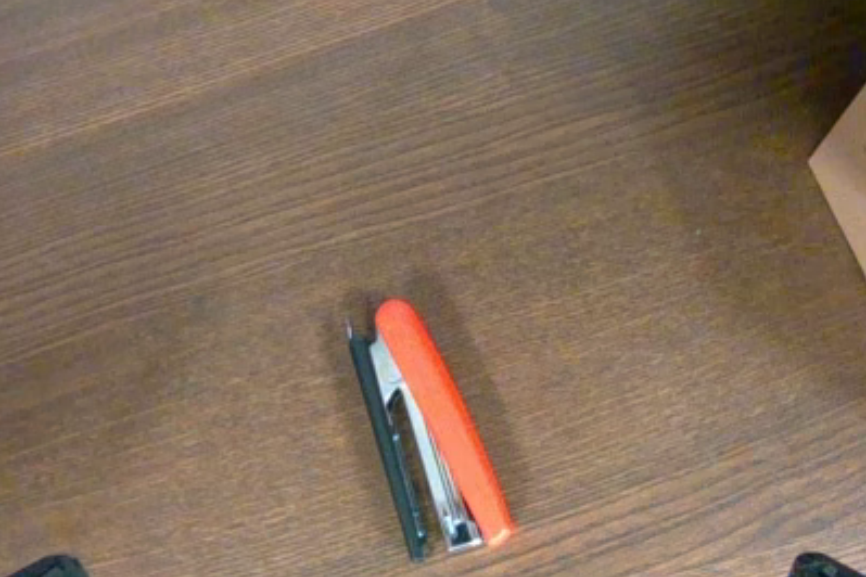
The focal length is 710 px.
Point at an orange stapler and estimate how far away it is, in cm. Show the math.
Location: (404, 378)
Edge pixels: (389, 300), (463, 547)
Apparent size = sqrt((463 - 389)^2 + (547 - 300)^2) = 258 px
Real size: about 10.0 cm
Distance = focal length * real size / apparent size = 710 * 10.0 / 258 = 27.5 cm
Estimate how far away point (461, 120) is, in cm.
32.3
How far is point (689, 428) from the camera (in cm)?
27.7
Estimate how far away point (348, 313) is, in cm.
31.0
